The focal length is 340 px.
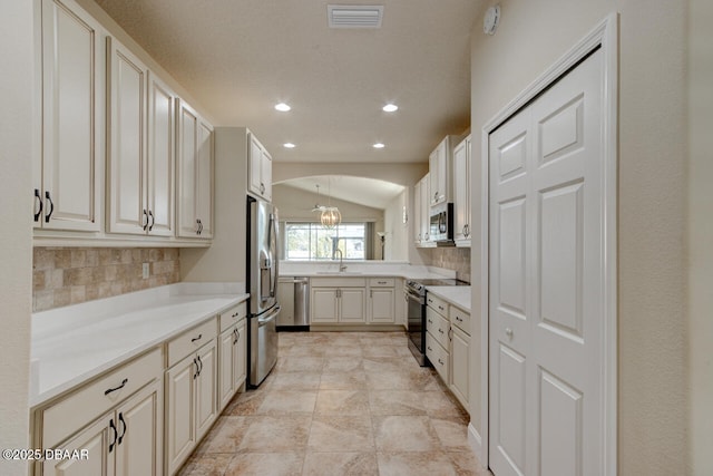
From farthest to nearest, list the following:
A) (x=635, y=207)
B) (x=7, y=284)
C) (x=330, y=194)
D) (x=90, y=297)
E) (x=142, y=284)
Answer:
(x=330, y=194) > (x=142, y=284) > (x=90, y=297) > (x=635, y=207) > (x=7, y=284)

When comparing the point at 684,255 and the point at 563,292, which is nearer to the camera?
the point at 684,255

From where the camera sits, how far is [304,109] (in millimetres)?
3475

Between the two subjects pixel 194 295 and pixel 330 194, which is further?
pixel 330 194

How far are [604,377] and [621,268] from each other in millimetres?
356

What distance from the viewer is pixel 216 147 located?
3.05 metres

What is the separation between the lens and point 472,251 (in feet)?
7.32

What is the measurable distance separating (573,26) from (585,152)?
48 cm

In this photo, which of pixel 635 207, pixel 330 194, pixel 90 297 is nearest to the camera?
pixel 635 207

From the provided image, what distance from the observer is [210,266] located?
3061 millimetres

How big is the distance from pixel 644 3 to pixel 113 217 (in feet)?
7.29

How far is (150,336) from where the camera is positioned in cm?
165

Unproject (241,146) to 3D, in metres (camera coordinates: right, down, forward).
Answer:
(-1.03, -0.81, 3.04)

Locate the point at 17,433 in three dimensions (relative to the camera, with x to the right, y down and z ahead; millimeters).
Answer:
(-734, 422, 741)

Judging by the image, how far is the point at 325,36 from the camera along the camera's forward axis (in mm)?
2268

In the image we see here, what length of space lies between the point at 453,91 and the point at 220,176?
87.8 inches

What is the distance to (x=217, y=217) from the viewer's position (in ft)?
10.0

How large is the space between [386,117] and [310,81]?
3.50 ft

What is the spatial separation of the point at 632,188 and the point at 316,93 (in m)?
2.68

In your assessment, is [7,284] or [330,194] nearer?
[7,284]

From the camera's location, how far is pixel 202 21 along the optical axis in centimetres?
212

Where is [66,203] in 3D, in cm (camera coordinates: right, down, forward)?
(-120, -14, 142)

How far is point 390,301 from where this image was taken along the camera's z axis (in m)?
5.25
